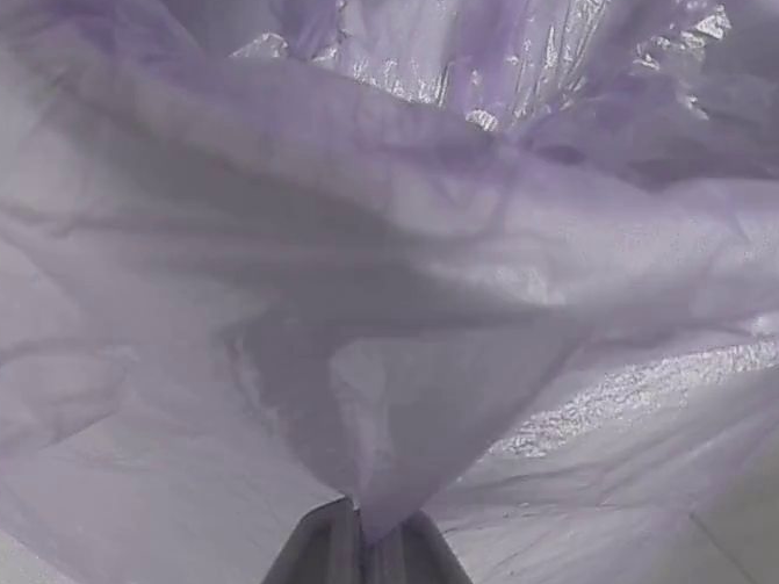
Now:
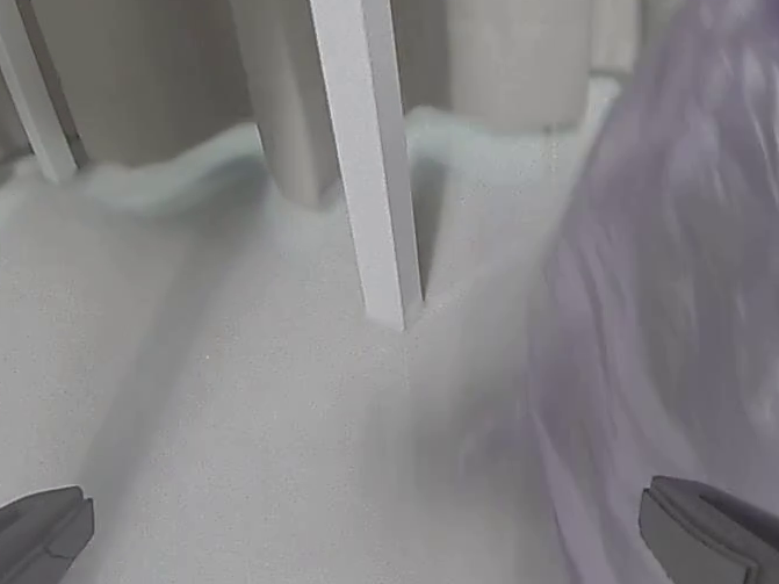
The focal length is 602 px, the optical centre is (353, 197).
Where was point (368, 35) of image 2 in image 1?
out of view
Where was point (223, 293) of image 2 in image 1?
out of view
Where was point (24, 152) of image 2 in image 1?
out of view
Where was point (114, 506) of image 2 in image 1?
out of view
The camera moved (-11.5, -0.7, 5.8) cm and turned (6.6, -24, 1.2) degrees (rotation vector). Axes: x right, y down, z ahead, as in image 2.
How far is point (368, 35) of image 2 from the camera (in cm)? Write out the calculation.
Match in image 1: out of view, so can't triangulate
Depth: about 24.9 cm
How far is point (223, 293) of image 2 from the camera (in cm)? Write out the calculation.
Match in image 1: out of view, so can't triangulate
Depth: about 39.0 cm
